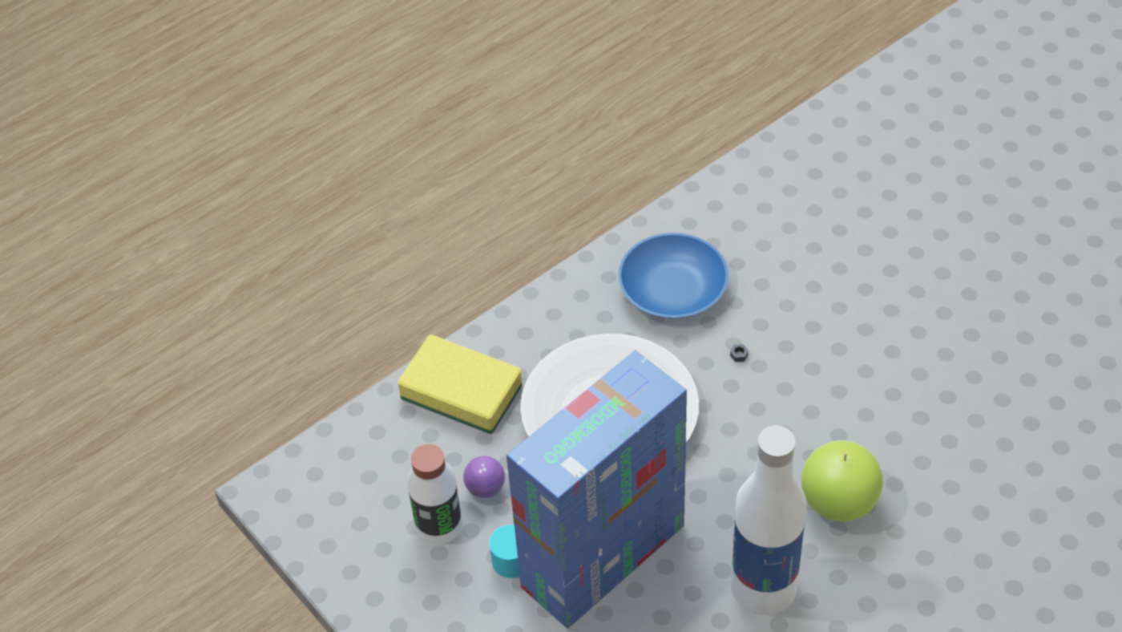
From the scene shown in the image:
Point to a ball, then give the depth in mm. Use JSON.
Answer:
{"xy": [484, 476], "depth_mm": 1757}

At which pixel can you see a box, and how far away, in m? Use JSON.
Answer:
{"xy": [599, 487], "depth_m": 1.573}

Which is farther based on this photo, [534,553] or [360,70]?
[360,70]

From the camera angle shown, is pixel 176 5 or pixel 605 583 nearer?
pixel 605 583

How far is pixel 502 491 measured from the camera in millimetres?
1790

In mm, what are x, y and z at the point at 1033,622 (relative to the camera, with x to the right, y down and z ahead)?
(421, 273, 1680)

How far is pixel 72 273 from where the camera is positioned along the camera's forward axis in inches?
115.16

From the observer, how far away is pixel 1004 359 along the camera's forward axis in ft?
6.113

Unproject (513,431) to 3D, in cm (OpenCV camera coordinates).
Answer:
(-4.6, 11.2, 183.2)

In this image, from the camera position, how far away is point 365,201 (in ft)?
9.823

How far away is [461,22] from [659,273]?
4.620 feet

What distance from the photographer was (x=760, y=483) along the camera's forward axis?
1564 mm

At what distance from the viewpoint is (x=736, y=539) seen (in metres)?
1.634

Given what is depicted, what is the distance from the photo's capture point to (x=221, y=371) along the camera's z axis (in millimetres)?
2793

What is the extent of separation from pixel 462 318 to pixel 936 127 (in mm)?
978

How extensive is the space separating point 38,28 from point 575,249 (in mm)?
1075

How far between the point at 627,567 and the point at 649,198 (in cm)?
132.9

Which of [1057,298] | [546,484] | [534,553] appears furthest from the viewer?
[1057,298]

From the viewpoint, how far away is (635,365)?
160.7cm
